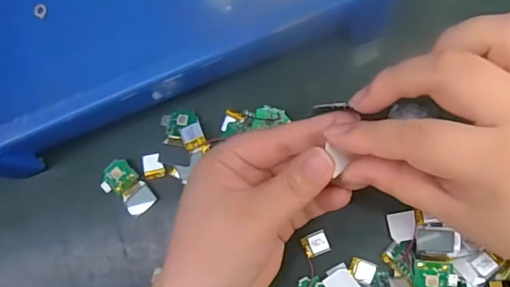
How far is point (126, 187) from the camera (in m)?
0.330
